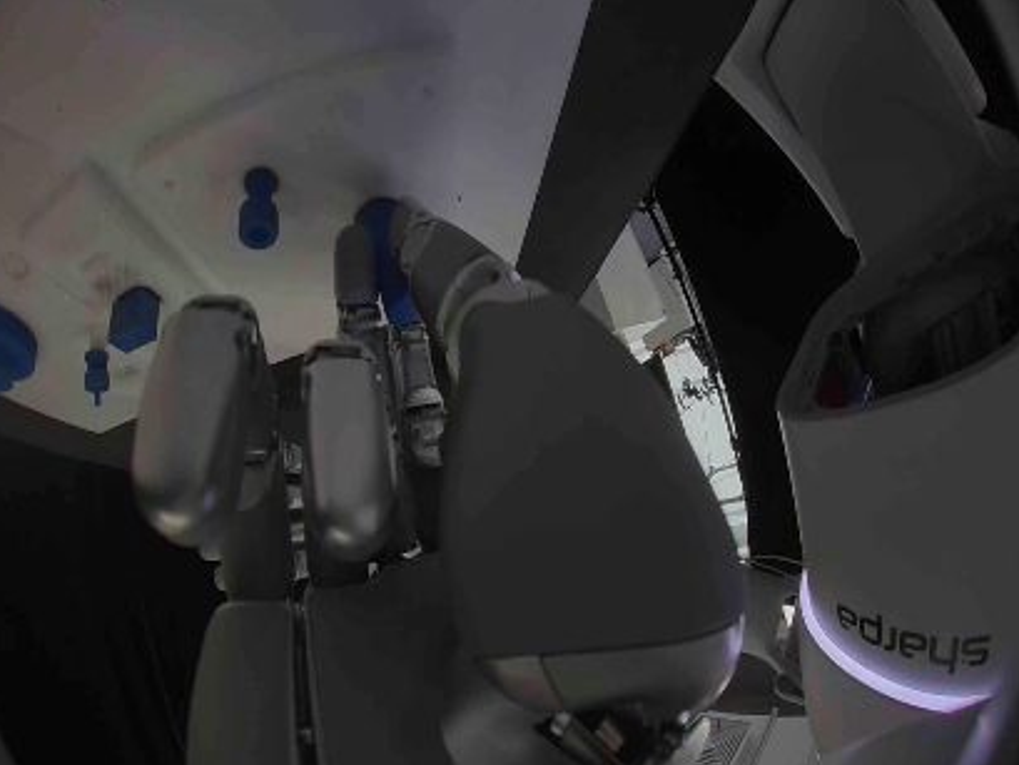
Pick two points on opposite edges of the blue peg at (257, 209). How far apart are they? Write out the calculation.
Actual span ≈ 2.4 cm
Opposite edges: (257, 168), (257, 250)
Span in the image = 250 - 168 = 82 px
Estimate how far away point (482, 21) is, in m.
0.09
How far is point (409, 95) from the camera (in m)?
0.10
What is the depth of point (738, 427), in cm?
93.1
